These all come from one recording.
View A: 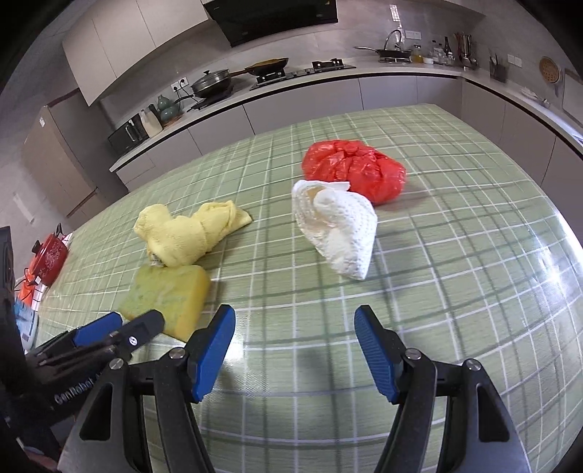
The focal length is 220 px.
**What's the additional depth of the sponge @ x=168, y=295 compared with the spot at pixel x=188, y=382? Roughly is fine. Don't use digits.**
One hundred six millimetres.

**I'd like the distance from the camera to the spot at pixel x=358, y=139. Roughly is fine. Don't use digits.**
Two hundred eighty-four millimetres.

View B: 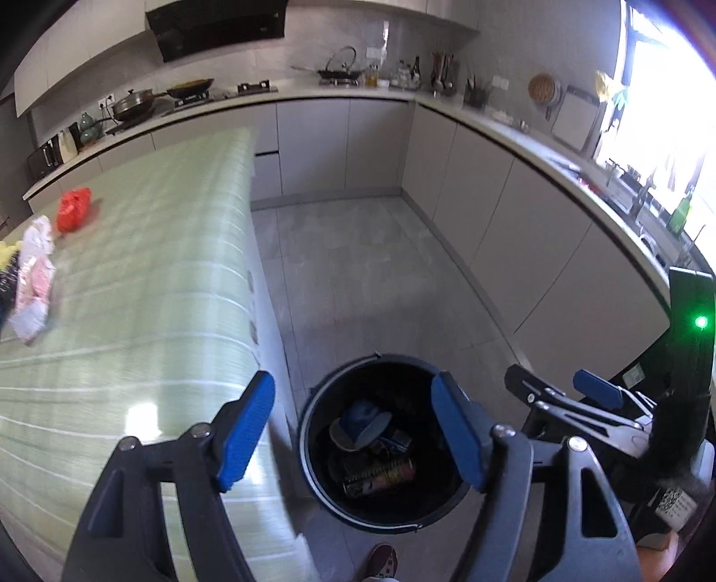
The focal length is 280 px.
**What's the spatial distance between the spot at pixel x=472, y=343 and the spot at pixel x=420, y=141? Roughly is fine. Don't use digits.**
One thousand two hundred thirty millimetres.

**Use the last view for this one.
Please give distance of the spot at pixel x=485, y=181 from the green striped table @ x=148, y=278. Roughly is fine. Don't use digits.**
One thousand two hundred eighty-nine millimetres.

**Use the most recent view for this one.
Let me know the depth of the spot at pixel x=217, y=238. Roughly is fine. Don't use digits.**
Two hundred twenty-two millimetres.

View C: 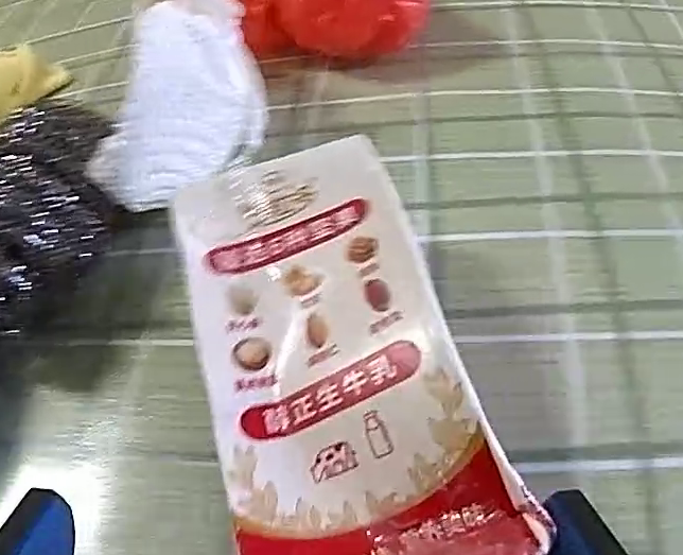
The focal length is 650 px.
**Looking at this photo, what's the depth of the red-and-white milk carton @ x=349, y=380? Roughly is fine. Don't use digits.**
One hundred eleven millimetres.

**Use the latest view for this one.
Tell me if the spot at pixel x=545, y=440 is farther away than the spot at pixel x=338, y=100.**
No.

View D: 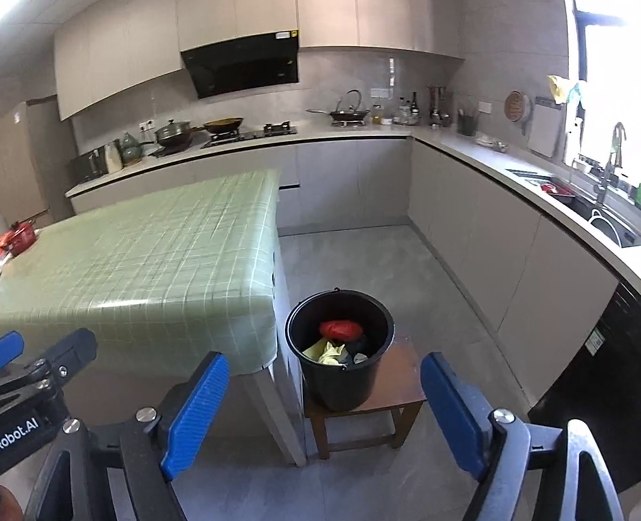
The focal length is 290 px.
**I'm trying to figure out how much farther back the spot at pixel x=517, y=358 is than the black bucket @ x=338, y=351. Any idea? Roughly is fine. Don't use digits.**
Three hundred ninety-two millimetres.

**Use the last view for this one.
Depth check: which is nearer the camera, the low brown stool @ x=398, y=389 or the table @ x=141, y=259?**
The table.

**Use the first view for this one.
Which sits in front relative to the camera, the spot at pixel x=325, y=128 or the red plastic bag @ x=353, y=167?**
The red plastic bag @ x=353, y=167.

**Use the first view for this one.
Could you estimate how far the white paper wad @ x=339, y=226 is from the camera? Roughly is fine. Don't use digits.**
One hundred twenty-nine millimetres.

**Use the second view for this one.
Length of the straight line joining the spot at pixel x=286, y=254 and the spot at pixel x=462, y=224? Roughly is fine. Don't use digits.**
Nine hundred sixty-three millimetres.

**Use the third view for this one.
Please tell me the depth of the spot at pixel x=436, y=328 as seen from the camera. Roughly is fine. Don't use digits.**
One hundred fourteen millimetres.

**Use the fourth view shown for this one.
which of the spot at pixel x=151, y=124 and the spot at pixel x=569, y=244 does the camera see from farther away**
The spot at pixel x=151, y=124.

